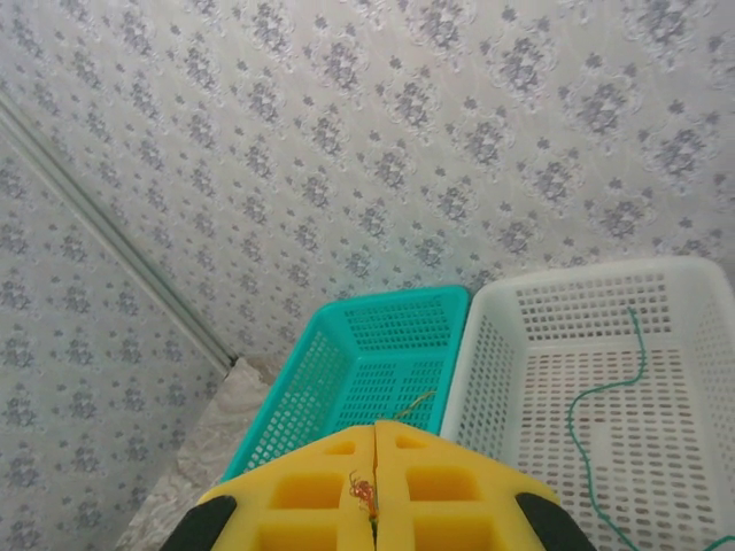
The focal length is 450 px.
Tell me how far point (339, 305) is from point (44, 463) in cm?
50.7

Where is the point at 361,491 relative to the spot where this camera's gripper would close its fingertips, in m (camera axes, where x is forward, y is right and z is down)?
(-0.029, -0.002, -0.004)

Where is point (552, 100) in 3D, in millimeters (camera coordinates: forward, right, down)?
(431, 178, -170)

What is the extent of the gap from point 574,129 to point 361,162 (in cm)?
23.9

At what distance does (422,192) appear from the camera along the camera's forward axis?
55.0 centimetres

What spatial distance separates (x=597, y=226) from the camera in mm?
502

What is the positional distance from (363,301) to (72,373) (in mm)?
490

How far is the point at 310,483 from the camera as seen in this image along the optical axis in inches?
2.84

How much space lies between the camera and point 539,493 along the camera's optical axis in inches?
2.50

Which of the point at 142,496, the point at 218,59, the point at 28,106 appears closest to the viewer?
the point at 218,59

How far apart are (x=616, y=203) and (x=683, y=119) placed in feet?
0.328

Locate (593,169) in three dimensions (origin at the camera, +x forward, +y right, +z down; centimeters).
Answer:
(46.3, 23.3, -11.1)

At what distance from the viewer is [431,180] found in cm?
53.5

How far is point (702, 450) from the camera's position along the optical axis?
423mm

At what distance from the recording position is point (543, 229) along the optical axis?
1.729 ft

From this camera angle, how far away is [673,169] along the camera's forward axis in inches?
17.17

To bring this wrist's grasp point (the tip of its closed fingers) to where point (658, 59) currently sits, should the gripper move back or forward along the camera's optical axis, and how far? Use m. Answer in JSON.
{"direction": "forward", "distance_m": 0.290}

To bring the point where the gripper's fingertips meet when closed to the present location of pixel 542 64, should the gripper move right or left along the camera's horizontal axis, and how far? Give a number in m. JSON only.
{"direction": "right", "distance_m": 0.161}

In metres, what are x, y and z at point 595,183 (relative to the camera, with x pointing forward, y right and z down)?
(0.471, 0.239, -0.098)

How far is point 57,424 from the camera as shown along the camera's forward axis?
2.283ft

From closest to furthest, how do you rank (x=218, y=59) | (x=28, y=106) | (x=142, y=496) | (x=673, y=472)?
1. (x=673, y=472)
2. (x=218, y=59)
3. (x=28, y=106)
4. (x=142, y=496)

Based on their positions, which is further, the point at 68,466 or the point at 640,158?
the point at 68,466

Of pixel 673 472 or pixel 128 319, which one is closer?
pixel 673 472

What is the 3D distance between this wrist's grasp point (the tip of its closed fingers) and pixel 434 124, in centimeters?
44.7

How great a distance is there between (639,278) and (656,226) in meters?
0.061

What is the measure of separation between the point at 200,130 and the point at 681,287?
2.018ft

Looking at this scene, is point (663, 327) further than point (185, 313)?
No
